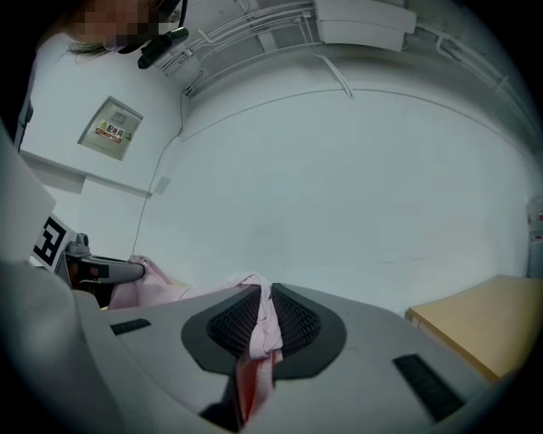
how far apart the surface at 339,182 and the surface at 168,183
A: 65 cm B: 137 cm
B
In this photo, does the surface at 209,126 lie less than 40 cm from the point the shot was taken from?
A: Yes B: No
B
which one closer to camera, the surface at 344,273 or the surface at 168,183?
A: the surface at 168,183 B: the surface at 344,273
B
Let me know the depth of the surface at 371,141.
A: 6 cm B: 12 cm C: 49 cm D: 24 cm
C
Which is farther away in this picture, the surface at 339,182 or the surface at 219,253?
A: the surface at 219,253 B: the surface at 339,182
A
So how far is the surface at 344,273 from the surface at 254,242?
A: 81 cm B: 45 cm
B
